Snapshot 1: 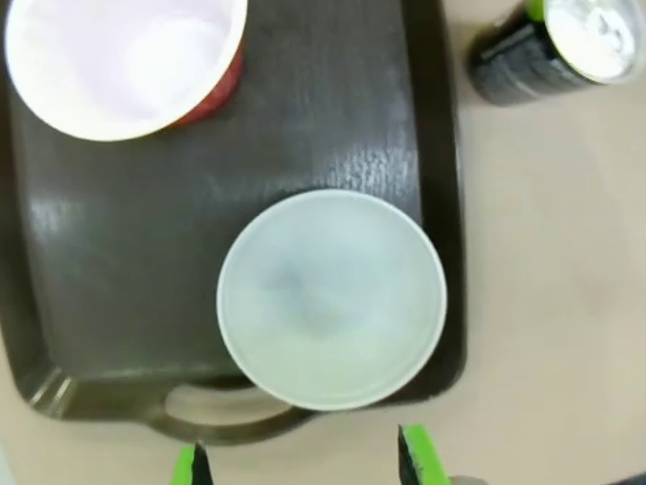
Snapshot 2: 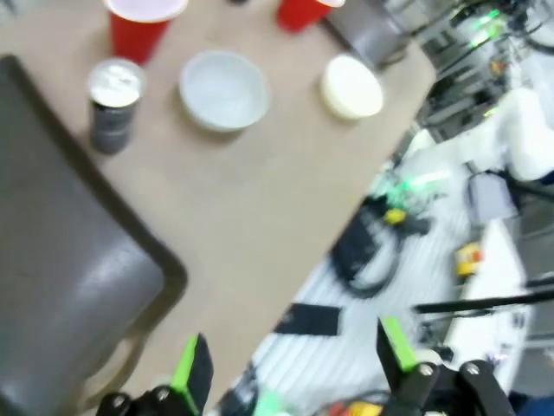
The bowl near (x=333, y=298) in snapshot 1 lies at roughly 29 cm from the camera.
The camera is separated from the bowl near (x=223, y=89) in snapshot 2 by 40 cm.
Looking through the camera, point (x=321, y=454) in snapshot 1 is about 31 cm away.
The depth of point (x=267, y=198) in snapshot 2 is 42 cm.
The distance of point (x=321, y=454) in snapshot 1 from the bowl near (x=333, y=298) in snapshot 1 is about 11 cm.
